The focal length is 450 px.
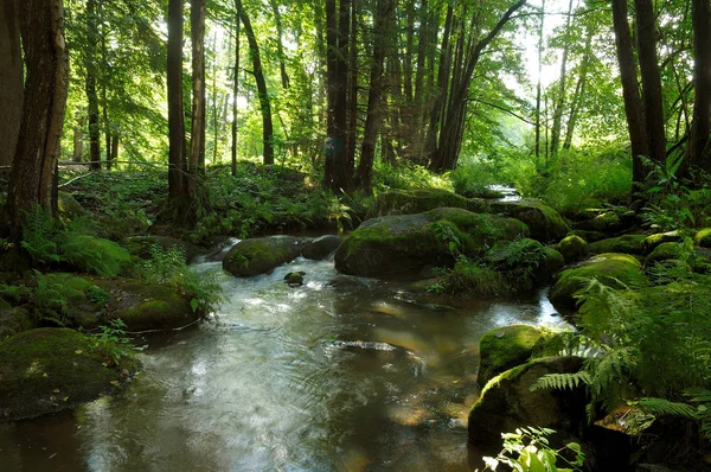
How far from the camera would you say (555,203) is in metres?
13.9

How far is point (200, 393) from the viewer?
185 inches

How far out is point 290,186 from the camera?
16.9m

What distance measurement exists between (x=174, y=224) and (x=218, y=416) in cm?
856

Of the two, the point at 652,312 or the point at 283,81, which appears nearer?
the point at 652,312

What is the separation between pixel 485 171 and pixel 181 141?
1764 cm

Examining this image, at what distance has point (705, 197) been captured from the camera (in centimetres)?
852

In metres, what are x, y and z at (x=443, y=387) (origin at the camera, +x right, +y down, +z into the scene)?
(0.95, 1.63, 4.85)

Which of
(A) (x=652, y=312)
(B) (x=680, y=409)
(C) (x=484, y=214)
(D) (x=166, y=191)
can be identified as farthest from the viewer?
(D) (x=166, y=191)

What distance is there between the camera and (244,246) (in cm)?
1030

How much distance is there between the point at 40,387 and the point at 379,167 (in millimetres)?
16260

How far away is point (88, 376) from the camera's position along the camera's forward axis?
4.52m

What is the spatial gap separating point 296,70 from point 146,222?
1332 centimetres

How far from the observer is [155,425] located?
4.04m

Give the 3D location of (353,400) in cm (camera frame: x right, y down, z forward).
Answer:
(-2, 167, 458)

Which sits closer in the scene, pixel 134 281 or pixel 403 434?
pixel 403 434

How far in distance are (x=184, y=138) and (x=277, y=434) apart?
955cm

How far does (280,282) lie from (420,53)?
14.2 metres

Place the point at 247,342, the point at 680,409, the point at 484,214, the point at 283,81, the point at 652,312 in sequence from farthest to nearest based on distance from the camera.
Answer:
the point at 283,81 → the point at 484,214 → the point at 247,342 → the point at 652,312 → the point at 680,409

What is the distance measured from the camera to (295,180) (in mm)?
18000

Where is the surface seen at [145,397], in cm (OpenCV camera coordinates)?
(-211, 162, 450)

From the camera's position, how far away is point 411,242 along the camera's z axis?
9641 millimetres
